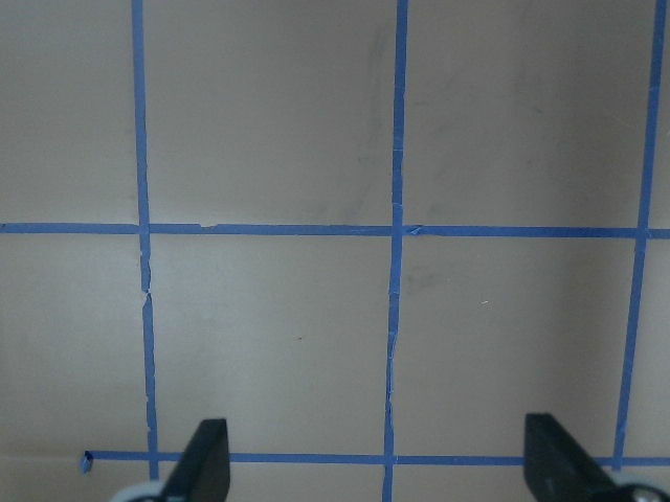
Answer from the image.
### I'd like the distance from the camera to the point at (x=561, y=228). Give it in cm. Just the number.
46.8

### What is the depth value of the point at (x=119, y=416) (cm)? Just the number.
49.5

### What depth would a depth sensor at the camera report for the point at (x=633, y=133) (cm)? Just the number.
45.6

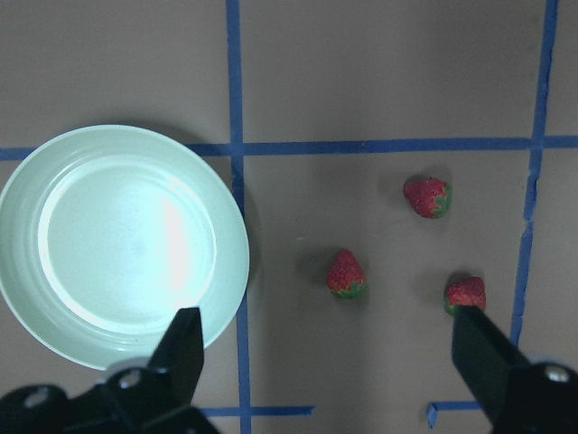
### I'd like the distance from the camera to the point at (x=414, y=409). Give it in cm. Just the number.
38.5

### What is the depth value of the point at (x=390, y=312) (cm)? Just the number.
36.3

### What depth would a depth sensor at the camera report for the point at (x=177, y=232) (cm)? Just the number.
33.7

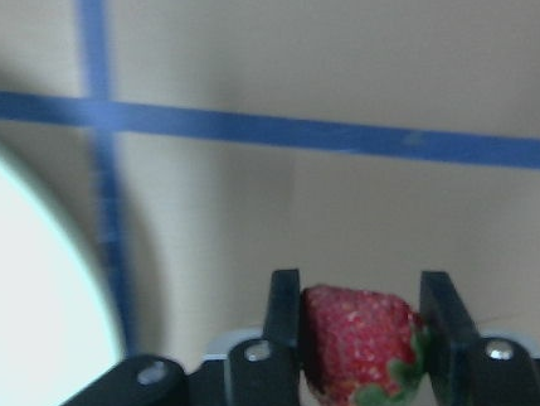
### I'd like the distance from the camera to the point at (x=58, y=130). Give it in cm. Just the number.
19.6

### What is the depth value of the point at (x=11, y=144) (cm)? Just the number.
20.1

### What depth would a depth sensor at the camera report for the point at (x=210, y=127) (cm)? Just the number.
18.6

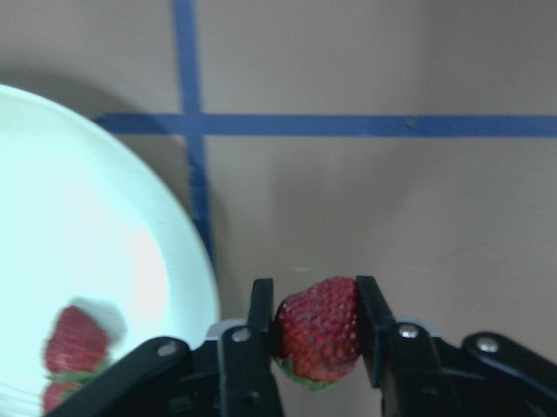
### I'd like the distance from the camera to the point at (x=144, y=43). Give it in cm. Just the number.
17.8

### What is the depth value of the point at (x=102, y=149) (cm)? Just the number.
17.3

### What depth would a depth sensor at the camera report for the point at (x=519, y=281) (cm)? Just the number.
20.9

